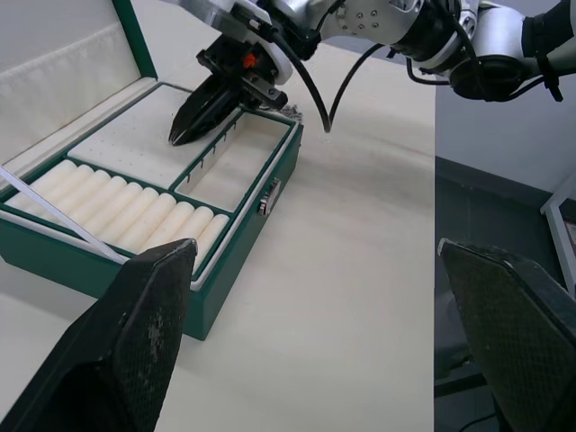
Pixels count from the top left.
What's the depth to the spot at (516, 334)?
0.069 m
what is distance of the spot at (227, 170) to the camera
0.317 m
what is distance between the spot at (302, 337) and the spot at (274, 302)
0.035 m
Please report the distance between the lens and the spot at (495, 32).
0.316 m
